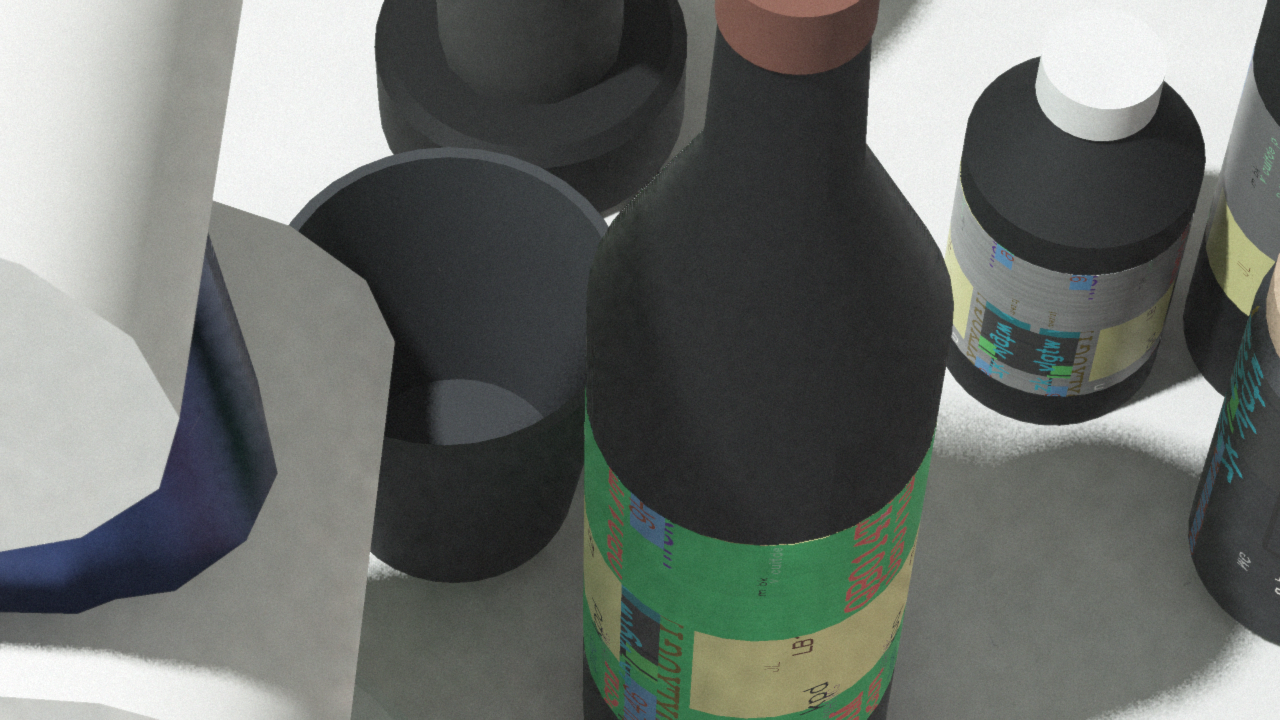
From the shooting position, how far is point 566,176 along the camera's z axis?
94.7 cm

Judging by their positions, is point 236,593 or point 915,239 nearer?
point 236,593

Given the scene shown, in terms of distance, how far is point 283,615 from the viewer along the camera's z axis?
663 mm

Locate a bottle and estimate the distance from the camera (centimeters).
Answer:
(1071, 223), 86.6 centimeters

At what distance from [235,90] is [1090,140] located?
0.852 feet

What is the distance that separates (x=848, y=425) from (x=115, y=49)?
0.724 feet

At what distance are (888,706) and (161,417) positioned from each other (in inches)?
15.07

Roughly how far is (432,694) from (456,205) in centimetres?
12.3

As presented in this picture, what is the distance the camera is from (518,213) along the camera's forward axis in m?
0.89

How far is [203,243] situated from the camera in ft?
1.84

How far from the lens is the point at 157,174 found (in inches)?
21.32

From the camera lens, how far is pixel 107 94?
1.763 feet

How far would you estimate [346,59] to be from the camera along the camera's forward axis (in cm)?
99.9

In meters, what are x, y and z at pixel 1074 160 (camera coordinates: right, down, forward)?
(0.105, -0.048, 0.860)

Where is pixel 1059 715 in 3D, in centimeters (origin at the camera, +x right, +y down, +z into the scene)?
(10.5, 8.9, 89.4)

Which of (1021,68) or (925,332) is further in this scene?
(1021,68)

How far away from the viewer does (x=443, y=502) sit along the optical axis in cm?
85.9

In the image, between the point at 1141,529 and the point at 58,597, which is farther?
the point at 1141,529
